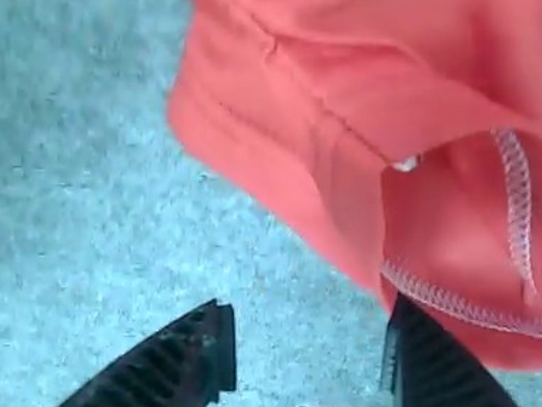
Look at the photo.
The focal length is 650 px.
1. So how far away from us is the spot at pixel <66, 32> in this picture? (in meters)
about 0.16 meters
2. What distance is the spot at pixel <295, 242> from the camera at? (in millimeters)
about 195 millimeters
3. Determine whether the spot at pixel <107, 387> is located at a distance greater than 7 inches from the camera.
no
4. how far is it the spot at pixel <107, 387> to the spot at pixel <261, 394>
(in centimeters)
about 14 centimeters
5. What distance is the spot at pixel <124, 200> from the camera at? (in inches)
about 7 inches
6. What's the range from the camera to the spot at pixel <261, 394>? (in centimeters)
about 24 centimeters
